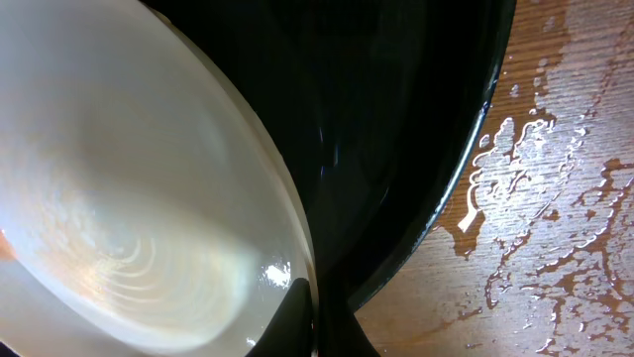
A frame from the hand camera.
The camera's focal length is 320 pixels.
So how far away from us is the spot at (54, 51) in this picture?
Options: 1 in | 5 in | 3 in
5 in
What depth does the camera see the spot at (369, 52) at?
Options: 2 in | 1 in | 10 in | 4 in
4 in
What's the depth of the spot at (248, 55) in this frame?
Options: 5 in | 2 in
5 in
How far apart are the spot at (254, 282) and the spot at (614, 204) in real space, point to point?
Options: 9 in | 6 in
6 in
